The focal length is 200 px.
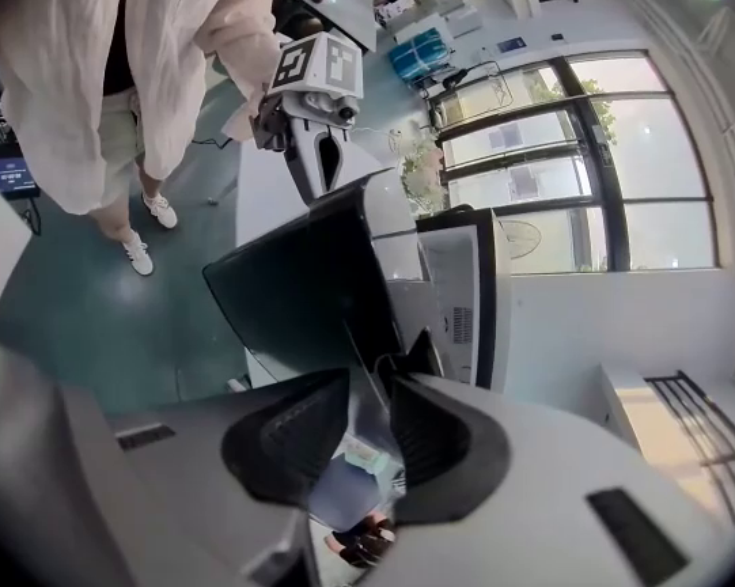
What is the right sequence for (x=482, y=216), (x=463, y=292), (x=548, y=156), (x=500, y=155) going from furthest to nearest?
(x=500, y=155), (x=548, y=156), (x=463, y=292), (x=482, y=216)

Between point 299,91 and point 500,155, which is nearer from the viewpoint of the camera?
point 299,91

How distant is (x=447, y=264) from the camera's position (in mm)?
439

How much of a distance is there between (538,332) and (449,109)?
375.2 cm

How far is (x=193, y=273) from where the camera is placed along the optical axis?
848mm

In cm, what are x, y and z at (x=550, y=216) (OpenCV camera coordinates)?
(250.3, -99.1, 207.3)

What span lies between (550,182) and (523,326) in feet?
6.674

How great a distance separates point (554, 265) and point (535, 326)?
0.874 metres

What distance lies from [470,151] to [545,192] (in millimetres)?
1313

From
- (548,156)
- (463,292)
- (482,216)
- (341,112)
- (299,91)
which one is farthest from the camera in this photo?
(548,156)

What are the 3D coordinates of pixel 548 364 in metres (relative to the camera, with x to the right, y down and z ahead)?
(2.368, 1.010, 2.121)

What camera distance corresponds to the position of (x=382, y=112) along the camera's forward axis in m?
1.994

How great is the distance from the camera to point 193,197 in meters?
0.801

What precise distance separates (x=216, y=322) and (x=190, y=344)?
17.8 centimetres

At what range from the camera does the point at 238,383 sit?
39.05 inches

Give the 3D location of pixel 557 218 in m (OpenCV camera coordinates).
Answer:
(2.576, -0.961, 2.017)

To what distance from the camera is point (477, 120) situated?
2.285 meters

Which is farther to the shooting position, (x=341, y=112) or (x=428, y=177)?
(x=428, y=177)

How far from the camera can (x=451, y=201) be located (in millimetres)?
2979

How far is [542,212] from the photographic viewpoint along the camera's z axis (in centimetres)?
213.5

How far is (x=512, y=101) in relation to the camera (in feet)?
6.058

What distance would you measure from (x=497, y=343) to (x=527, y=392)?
317.1 centimetres

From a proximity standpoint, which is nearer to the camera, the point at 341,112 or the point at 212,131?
the point at 341,112
